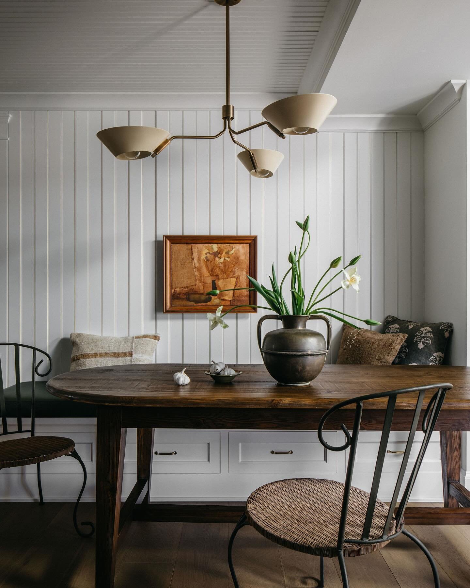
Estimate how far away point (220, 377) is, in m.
1.77
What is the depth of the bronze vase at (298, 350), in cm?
168.4
